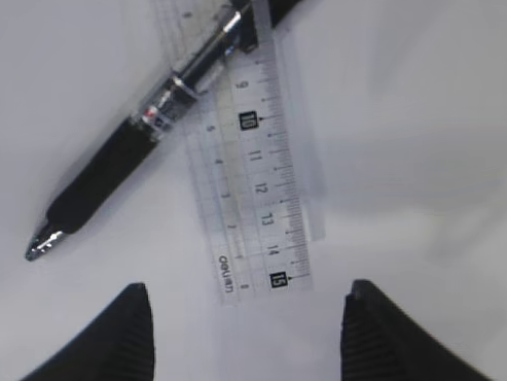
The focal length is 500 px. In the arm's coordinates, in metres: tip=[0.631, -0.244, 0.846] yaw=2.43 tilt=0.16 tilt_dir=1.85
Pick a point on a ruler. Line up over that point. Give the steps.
Ruler: at (236, 133)
Where the gripper would land: (227, 216)
Error right in the image ≈ 0.004 m
Error up in the image ≈ 0.023 m
Image right, in the arm's axes = (cos(yaw), sin(yaw)) = (cos(2.43), sin(2.43)) = (-0.757, 0.653)
Image up, in the arm's axes = (-sin(yaw), cos(yaw)) = (-0.653, -0.757)
Move = error right × image right + error up × image up = 0.004 × (-0.757, 0.653) + 0.023 × (-0.653, -0.757) = (-0.018, -0.015) m
Goal = tip + move = (0.631, -0.244) + (-0.018, -0.015) = (0.613, -0.259) m
Length of the move = √((-0.018)² + (-0.015)²) = 0.023 m
Already lined up (within 0.02 m)? 0.023 ≥ 0.02, so no
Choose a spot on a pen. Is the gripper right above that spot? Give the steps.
Pen: at (136, 138)
Where the gripper would land: (227, 216)
Error right in the image ≈ -0.025 m
Error up in the image ≈ 0.023 m
Image right, in the arm's axes = (cos(yaw), sin(yaw)) = (cos(2.43), sin(2.43)) = (-0.757, 0.653)
Image up, in the arm's axes = (-sin(yaw), cos(yaw)) = (-0.653, -0.757)
Move = error right × image right + error up × image up = -0.025 × (-0.757, 0.653) + 0.023 × (-0.653, -0.757) = (0.004, -0.034) m
Goal = tip + move = (0.631, -0.244) + (0.004, -0.034) = (0.635, -0.278) m
Length of the move = √(0.004² + (-0.034)²) = 0.034 m
Lined up (within 0.02 m)? 0.034 ≥ 0.02, so no
